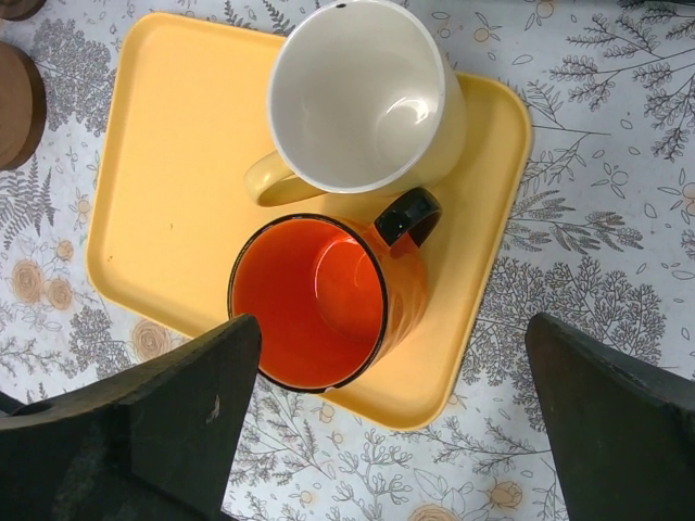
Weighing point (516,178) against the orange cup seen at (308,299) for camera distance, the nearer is point (516,178).
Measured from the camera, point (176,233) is thirty-seven centimetres away.
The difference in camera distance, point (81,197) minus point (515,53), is fifteen centimetres.
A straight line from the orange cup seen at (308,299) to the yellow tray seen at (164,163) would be sixteen centimetres long.
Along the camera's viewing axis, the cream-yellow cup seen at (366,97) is twenty-seven centimetres out.
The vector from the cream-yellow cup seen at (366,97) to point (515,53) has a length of nine centimetres.
